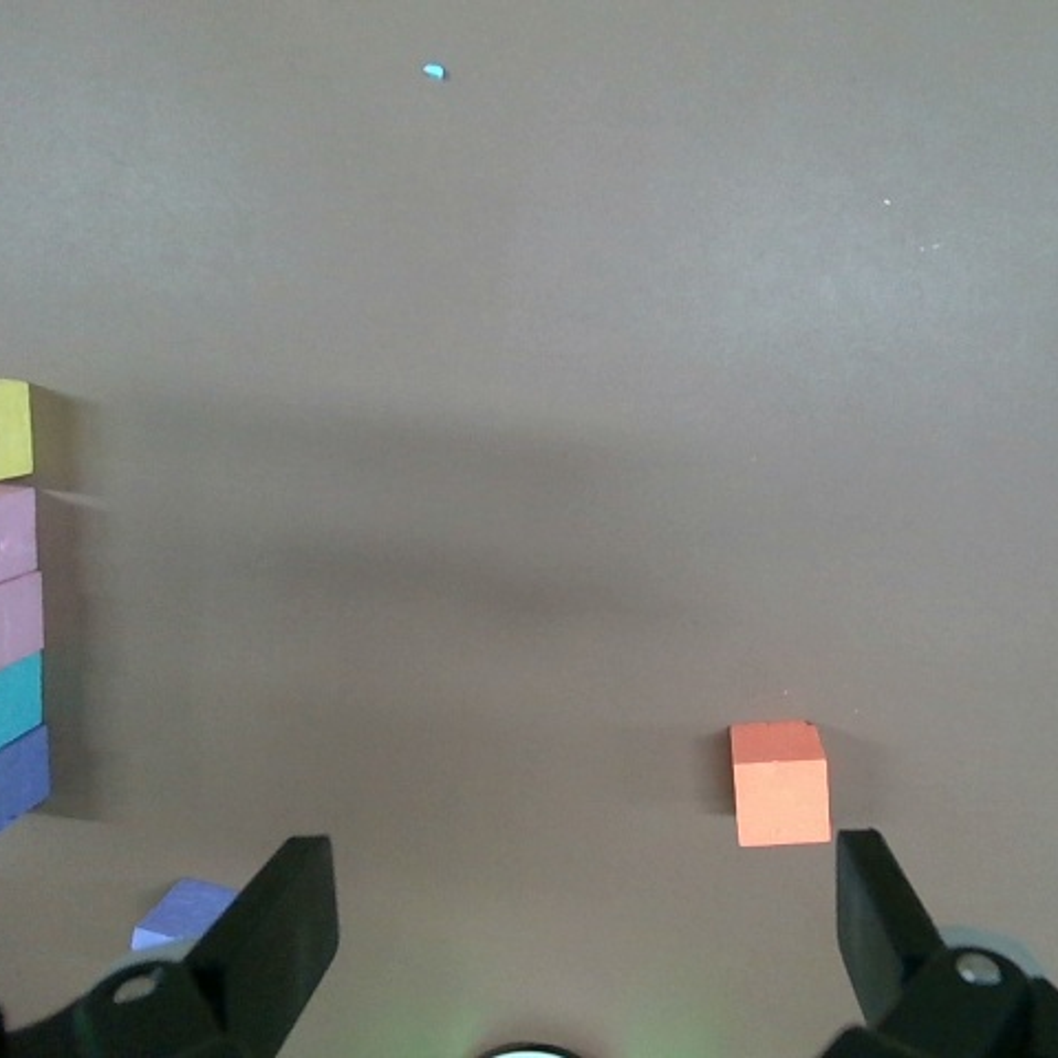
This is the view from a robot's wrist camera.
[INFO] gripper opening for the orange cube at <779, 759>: 6 cm
